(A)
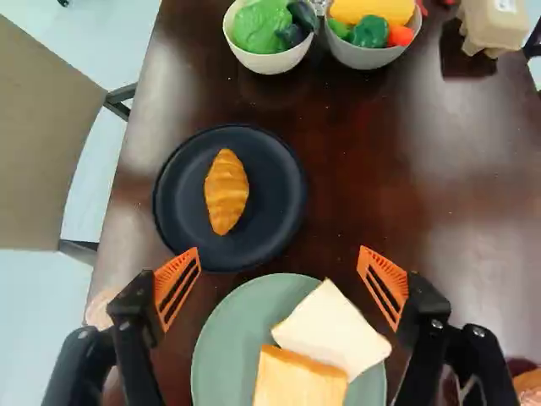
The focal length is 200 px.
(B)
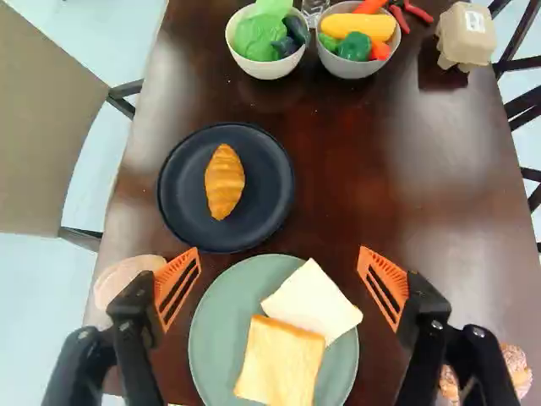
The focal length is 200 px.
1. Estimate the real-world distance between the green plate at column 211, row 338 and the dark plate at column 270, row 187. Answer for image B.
270 mm
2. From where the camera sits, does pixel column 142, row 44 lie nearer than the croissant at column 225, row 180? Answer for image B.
no
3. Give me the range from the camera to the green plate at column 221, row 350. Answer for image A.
286 mm
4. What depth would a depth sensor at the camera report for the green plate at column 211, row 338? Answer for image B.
318 mm
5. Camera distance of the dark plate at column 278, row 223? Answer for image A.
326 mm
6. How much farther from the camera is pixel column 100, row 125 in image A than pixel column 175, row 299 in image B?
1149 mm
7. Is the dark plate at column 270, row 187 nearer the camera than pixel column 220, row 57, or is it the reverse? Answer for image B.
the dark plate at column 270, row 187
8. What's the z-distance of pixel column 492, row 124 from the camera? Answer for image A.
345 mm
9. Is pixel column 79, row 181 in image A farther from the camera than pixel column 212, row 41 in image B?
yes
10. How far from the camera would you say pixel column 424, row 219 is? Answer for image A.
318 mm
